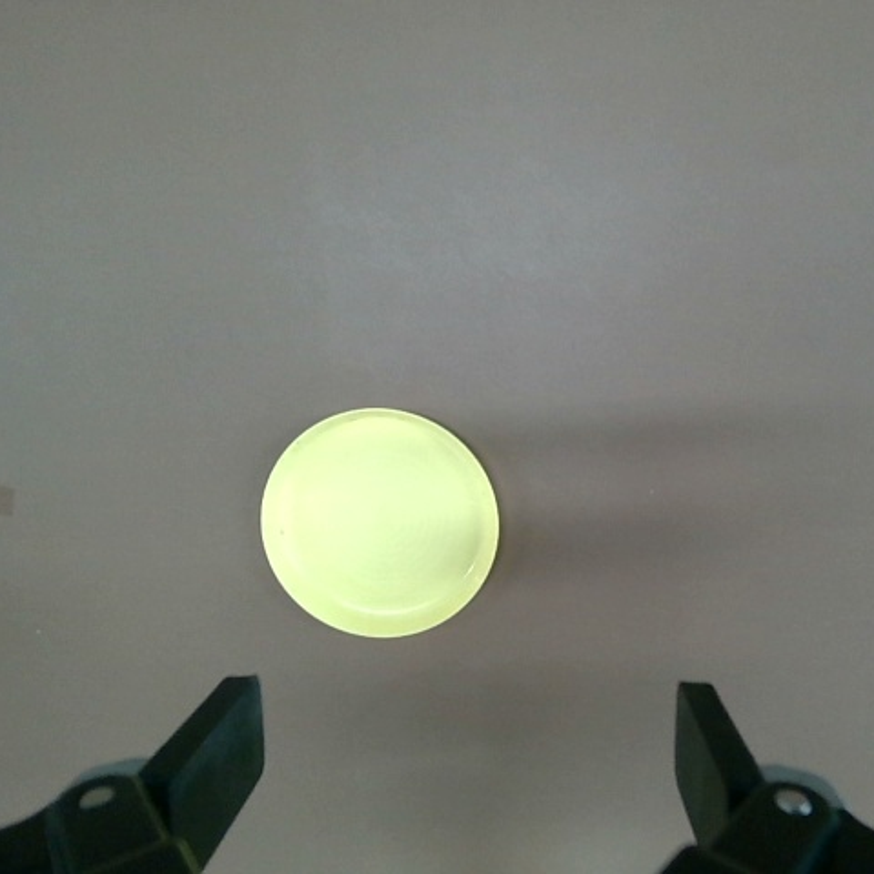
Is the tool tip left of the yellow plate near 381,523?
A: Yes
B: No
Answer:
B
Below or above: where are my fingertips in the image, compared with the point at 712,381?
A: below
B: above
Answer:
A
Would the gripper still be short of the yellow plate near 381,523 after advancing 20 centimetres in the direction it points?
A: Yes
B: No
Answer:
A
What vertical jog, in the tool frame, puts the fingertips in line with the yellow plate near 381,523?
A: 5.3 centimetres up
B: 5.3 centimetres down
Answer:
B
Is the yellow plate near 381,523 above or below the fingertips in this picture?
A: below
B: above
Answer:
B
